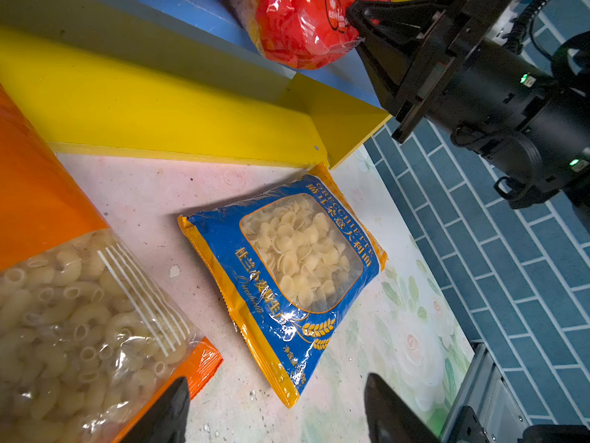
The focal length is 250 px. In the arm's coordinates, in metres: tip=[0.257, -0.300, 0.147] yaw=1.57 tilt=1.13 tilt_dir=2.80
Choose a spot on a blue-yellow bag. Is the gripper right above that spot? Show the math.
Blue-yellow bag: at (287, 268)
Going straight down, the gripper lands at: (170, 397)
Offset right in the picture ~ 0.080 m
Offset up in the picture ~ 0.103 m
Picture right, in the arm's axes = (cos(yaw), sin(yaw)) = (cos(1.57), sin(1.57)) = (0.001, 1.000)
Picture up, in the arm's axes = (-sin(yaw), cos(yaw)) = (-1.000, 0.001)
Move = offset right * picture right + offset up * picture up = 0.080 * (0.001, 1.000) + 0.103 * (-1.000, 0.001) = (-0.103, 0.080) m
Target = tip + move = (0.257, -0.300) + (-0.103, 0.080) = (0.154, -0.220) m
Distance to move = sqrt((-0.103)**2 + 0.080**2) = 0.130 m
Lined up (within 0.02 m)? 0.130 >= 0.02, so no
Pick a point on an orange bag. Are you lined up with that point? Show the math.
Orange bag: at (7, 192)
Going straight down, the gripper lands at: (170, 397)
Offset right in the picture ~ -0.123 m
Offset up in the picture ~ 0.092 m
Picture right, in the arm's axes = (cos(yaw), sin(yaw)) = (cos(1.57), sin(1.57)) = (0.001, 1.000)
Picture up, in the arm's axes = (-sin(yaw), cos(yaw)) = (-1.000, 0.001)
Move = offset right * picture right + offset up * picture up = -0.123 * (0.001, 1.000) + 0.092 * (-1.000, 0.001) = (-0.092, -0.123) m
Target = tip + move = (0.257, -0.300) + (-0.092, -0.123) = (0.165, -0.423) m
Distance to move = sqrt((-0.092)**2 + (-0.123)**2) = 0.154 m
Lined up (within 0.02 m)? 0.154 >= 0.02, so no
